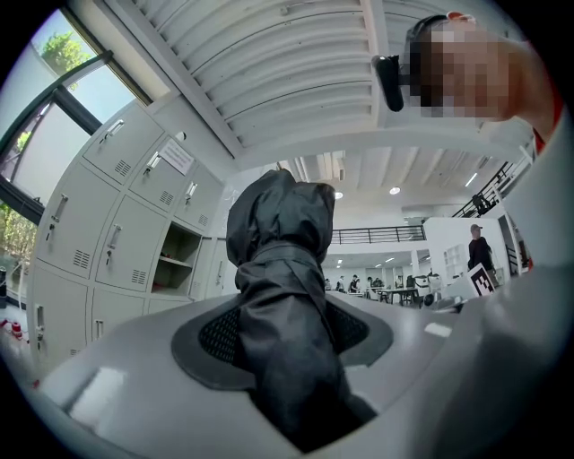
### Of the two, the open locker at (176,262) and the spot at (277,138), which one is farther back?
the spot at (277,138)

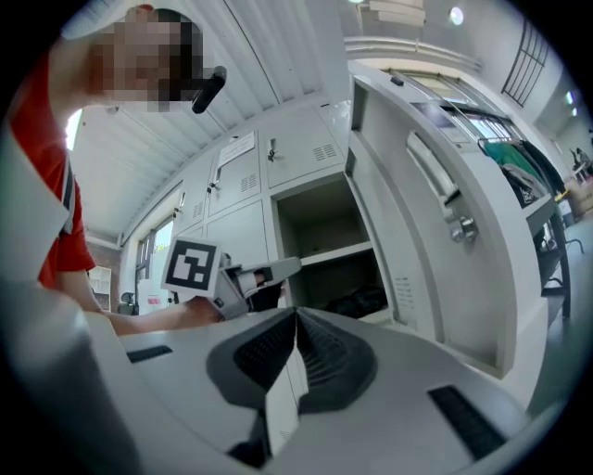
### Of the two, the spot at (364,121) and the spot at (195,308), which one is farther back?
the spot at (364,121)

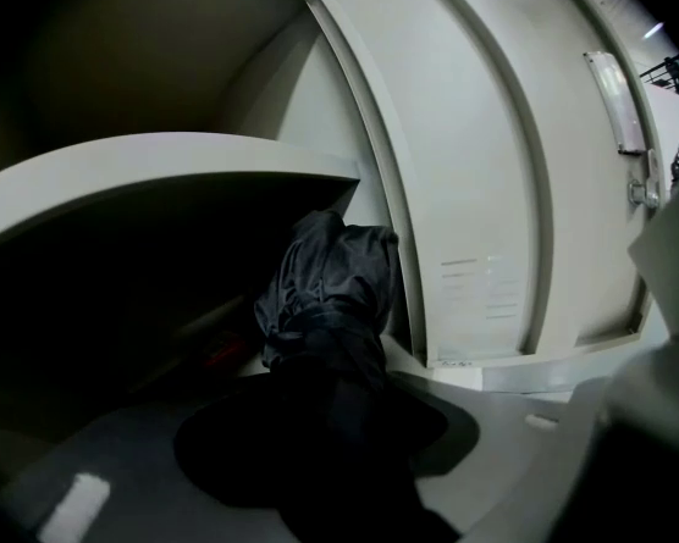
### Of the two, the folded dark umbrella at (331,295) and the spot at (421,272), which one is farther back?
the spot at (421,272)

